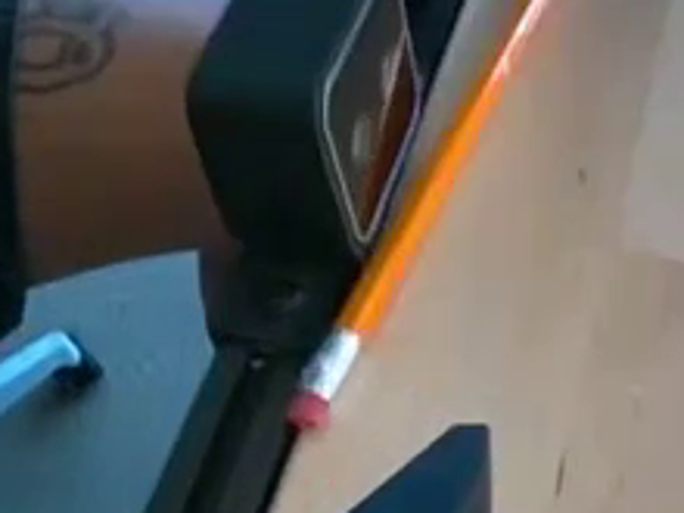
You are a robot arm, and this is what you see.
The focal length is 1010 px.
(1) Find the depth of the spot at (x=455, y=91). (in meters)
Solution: About 0.245 meters from the camera.
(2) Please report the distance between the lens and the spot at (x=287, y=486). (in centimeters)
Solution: About 19.0 centimeters.
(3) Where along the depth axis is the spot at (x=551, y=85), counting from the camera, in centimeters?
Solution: I'd estimate 24.4 centimeters.
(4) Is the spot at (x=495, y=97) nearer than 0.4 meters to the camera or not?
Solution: yes
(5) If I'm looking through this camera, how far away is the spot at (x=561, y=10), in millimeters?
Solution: Its depth is about 260 millimeters.
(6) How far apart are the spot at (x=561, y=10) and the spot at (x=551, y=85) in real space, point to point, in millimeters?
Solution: Looks like 27 millimeters.
